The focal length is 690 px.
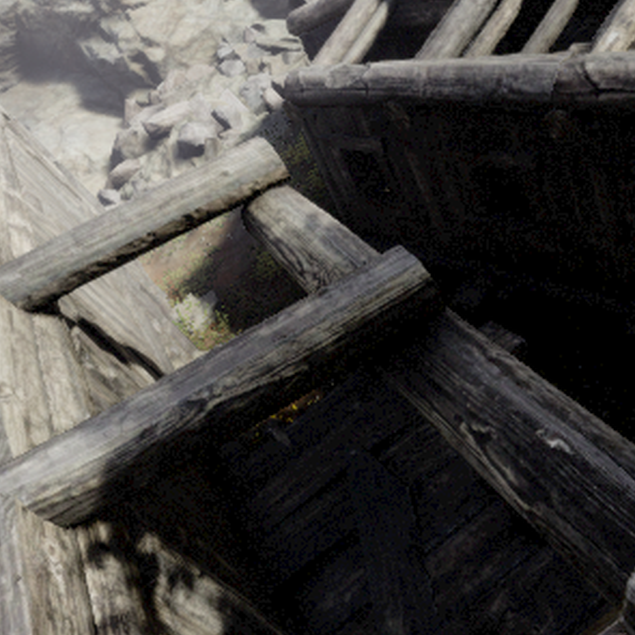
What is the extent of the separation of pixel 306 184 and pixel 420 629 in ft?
34.4

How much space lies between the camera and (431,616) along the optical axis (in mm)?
5022

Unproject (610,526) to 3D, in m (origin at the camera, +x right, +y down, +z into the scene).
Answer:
(1.05, 0.76, 2.63)

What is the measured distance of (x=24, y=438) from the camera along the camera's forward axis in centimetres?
368

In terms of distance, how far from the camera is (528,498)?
297 cm

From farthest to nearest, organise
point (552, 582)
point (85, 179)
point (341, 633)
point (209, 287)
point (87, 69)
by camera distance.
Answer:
point (87, 69) → point (85, 179) → point (209, 287) → point (341, 633) → point (552, 582)

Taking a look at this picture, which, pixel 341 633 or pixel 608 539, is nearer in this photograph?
pixel 608 539

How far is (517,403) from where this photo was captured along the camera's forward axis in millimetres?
3200

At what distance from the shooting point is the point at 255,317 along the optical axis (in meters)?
12.2

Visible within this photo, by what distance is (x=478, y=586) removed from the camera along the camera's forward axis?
5.04 metres

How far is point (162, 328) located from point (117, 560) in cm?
785

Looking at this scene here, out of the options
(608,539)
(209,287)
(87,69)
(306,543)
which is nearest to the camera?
(608,539)

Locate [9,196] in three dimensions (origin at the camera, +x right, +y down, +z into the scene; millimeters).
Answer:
(-3723, -1453, 7979)

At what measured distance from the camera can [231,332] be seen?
12.2m

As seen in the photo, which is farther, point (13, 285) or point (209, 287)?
point (209, 287)

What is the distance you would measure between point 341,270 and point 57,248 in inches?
85.2

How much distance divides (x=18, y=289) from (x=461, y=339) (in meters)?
3.23

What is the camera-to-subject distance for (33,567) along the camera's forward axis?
2.84m

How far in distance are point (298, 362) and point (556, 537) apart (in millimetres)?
1388

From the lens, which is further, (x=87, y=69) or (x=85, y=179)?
(x=87, y=69)

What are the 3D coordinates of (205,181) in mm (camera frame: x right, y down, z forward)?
(-886, -1054, 5289)

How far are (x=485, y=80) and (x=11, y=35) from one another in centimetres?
1784

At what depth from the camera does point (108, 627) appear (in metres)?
2.92
